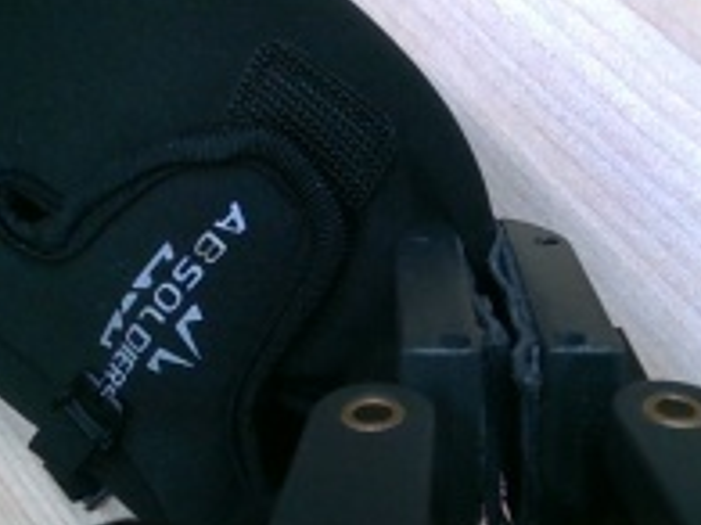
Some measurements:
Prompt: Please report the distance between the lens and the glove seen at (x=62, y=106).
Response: 161 mm.

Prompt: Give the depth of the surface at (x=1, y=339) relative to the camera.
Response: 158 mm.

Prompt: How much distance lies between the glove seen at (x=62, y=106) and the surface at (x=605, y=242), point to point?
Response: 116 mm.

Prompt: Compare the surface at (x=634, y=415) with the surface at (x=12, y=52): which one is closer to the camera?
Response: The surface at (x=634, y=415).

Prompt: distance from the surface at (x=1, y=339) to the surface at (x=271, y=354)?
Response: 58 mm.

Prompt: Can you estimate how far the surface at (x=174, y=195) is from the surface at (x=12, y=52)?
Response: 55 mm.

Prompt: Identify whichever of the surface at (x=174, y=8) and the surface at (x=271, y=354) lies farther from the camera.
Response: The surface at (x=174, y=8).

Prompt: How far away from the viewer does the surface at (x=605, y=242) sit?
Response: 164 mm.

